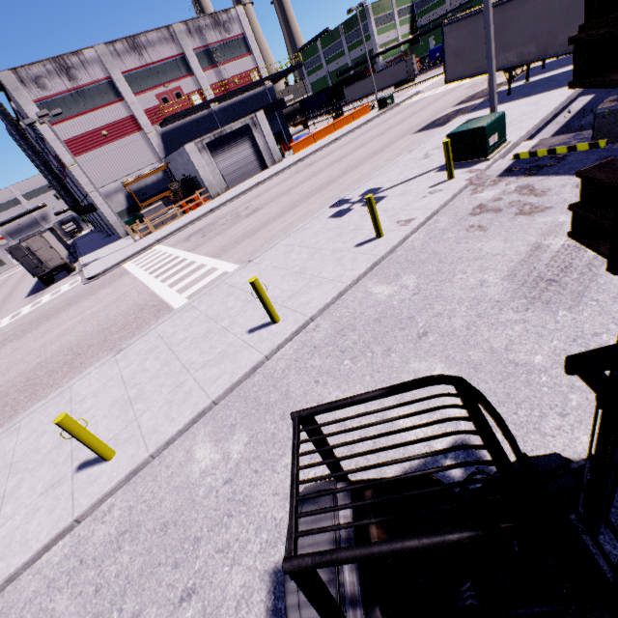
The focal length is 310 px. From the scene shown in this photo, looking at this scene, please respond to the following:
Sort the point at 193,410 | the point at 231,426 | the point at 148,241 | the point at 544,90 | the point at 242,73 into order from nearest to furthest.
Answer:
1. the point at 231,426
2. the point at 193,410
3. the point at 544,90
4. the point at 148,241
5. the point at 242,73

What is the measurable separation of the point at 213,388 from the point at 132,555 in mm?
2650

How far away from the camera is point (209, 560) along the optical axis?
12.1 feet

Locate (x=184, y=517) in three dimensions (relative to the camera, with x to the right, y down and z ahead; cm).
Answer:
(-171, 288, 427)

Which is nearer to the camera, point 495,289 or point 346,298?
point 495,289

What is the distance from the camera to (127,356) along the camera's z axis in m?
8.77

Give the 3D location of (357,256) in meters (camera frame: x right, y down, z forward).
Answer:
(1.30, -1.41, 8.25)

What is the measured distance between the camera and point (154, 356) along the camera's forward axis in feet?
26.7

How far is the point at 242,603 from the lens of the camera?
10.6ft

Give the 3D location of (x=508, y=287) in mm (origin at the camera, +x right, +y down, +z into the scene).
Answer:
(3484, -380, 5398)

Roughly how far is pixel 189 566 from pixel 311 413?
333cm

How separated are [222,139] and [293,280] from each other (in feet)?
87.3

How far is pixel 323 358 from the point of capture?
576cm

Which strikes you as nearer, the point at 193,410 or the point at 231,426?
the point at 231,426

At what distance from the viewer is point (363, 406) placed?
4.59 m

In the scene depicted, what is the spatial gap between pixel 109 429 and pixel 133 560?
9.89 ft

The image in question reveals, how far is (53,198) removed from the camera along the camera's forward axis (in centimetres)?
7769

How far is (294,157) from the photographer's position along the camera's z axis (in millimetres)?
30844

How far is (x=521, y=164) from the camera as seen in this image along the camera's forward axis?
924 cm

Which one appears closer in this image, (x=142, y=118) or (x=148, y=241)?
(x=148, y=241)

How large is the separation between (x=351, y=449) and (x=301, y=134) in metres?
48.3

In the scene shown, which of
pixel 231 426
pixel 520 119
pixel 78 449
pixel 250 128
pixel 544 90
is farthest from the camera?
pixel 250 128

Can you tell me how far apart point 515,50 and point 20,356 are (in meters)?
27.4
